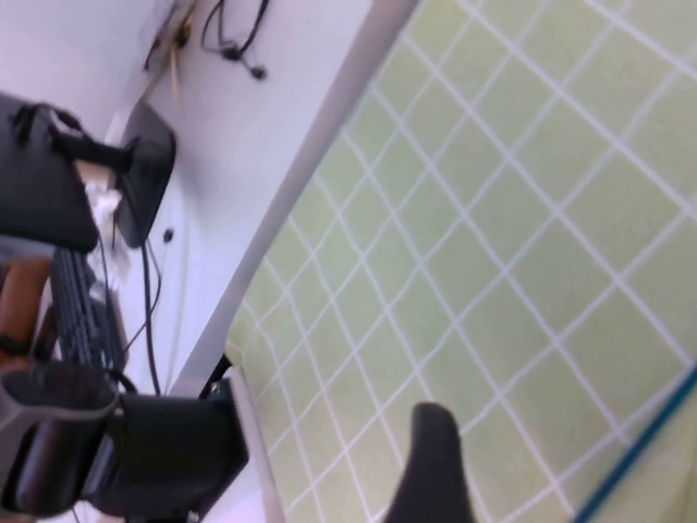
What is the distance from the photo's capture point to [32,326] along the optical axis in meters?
1.127

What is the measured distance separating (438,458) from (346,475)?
1.058 feet

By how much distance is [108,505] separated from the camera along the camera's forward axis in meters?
0.461

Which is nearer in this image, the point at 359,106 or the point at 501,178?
the point at 501,178

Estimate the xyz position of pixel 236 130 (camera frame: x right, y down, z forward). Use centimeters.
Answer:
(-10.9, -14.7, 66.7)

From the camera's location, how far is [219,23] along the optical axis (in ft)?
2.508

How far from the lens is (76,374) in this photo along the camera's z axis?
0.463 m

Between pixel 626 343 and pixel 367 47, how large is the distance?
335mm

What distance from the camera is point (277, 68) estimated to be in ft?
2.030

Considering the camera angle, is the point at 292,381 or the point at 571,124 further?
the point at 292,381

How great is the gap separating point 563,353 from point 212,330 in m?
0.402

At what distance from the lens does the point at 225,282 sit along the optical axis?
2.003ft

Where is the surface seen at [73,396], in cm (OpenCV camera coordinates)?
(-17.9, 8.0, 44.0)

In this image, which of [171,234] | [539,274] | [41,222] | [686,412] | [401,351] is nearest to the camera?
[686,412]

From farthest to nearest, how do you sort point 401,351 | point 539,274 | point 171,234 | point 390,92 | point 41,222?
point 171,234 → point 41,222 → point 390,92 → point 401,351 → point 539,274

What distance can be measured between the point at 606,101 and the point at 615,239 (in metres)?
0.067

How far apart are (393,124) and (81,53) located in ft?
2.311

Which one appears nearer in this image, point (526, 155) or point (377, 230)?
point (526, 155)

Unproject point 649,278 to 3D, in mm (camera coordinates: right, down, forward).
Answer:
(125, 1, 274)

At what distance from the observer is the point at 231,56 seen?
0.714 m

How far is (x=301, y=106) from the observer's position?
564 mm

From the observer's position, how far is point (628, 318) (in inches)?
10.94

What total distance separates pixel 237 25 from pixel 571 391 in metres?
0.576
